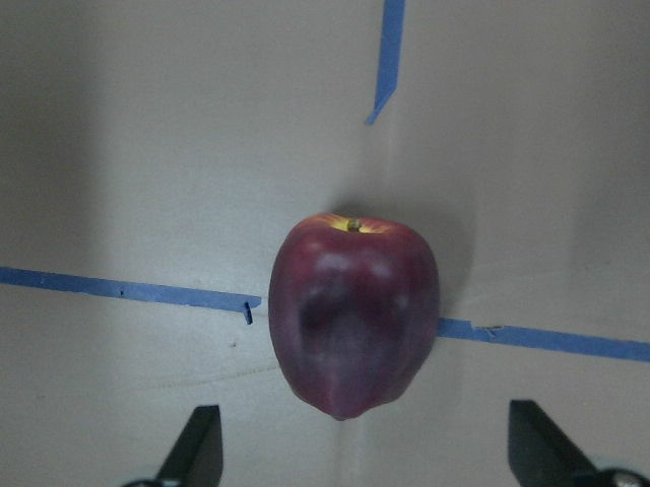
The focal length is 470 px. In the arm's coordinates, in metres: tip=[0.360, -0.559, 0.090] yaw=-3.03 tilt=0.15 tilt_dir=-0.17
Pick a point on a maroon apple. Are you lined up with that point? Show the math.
Maroon apple: pixel (353, 315)
Spot straight below the gripper: (367, 382)
Error right in the image ~ -0.004 m
Error up in the image ~ 0.028 m
Image right, in the arm's axes = (cos(yaw), sin(yaw)) = (cos(-3.03), sin(-3.03)) = (-0.994, -0.111)
Image up, in the arm's axes = (-sin(yaw), cos(yaw)) = (0.111, -0.994)
Move = error right * image right + error up * image up = -0.004 * (-0.994, -0.111) + 0.028 * (0.111, -0.994) = (0.007, -0.027) m
Goal = tip + move = (0.360, -0.559) + (0.007, -0.027) = (0.367, -0.586) m
Distance to move = sqrt(0.007**2 + (-0.027)**2) = 0.028 m
Lined up (within 0.02 m)? 0.028 >= 0.02, so no
